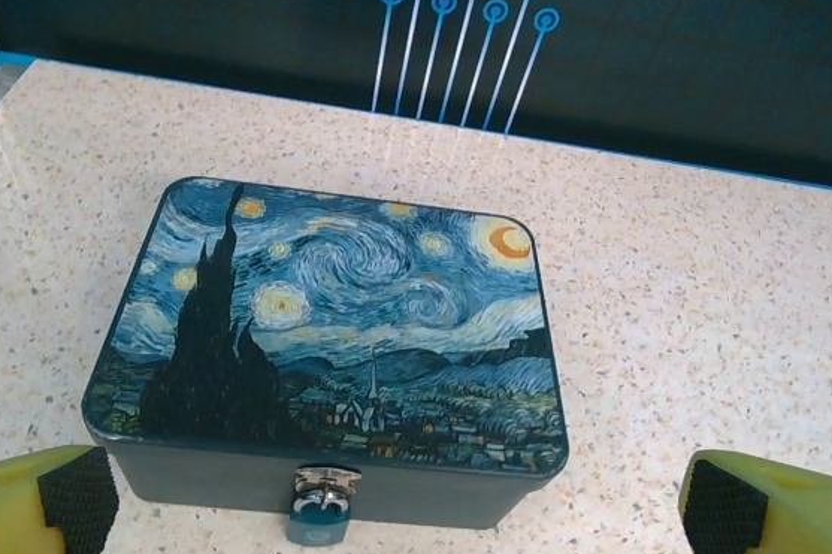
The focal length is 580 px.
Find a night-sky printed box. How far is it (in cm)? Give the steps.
Location: (332, 326)
Edges: (108, 333), (556, 371)
Span in the image = √((556 - 108)² + (371 - 333)²) = 450 px
Physical span ≈ 17.3 cm
Distance from the camera = focal length × physical span / span in the image = 580 × 17.3 / 450 = 22.3 cm
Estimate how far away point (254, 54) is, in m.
0.447
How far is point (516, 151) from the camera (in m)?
0.447
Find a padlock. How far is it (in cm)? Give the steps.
Location: (320, 520)
Edges: (292, 501), (349, 509)
Span in the image = √((349 - 292)² + (509 - 501)²) = 58 px
Physical span ≈ 2.3 cm
Distance from the camera = focal length × physical span / span in the image = 580 × 2.3 / 58 = 23.0 cm
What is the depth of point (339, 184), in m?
0.394
